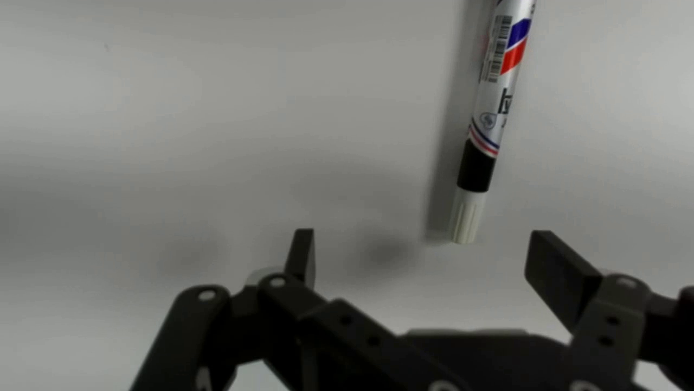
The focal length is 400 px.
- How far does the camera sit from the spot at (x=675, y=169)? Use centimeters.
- 18.8 centimeters
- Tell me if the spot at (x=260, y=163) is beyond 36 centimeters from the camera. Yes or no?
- no
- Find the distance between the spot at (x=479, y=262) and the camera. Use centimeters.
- 21.3 centimeters
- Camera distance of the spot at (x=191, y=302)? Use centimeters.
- 10.4 centimeters
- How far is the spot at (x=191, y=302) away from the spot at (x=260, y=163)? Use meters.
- 0.106 meters
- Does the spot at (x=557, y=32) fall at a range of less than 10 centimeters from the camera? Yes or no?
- no
